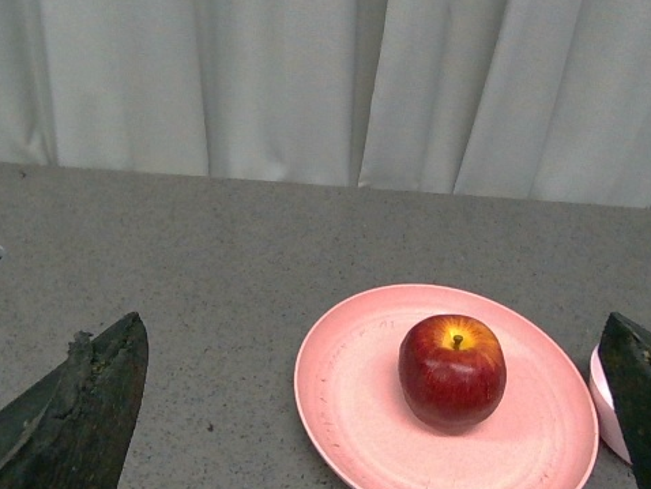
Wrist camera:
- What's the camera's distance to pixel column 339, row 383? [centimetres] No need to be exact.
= 44
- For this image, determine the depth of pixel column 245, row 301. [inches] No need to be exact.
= 21
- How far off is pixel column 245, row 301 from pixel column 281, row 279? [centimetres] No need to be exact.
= 5
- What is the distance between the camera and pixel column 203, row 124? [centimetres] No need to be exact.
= 69
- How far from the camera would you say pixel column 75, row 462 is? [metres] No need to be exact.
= 0.08
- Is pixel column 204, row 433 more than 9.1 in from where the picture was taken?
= Yes
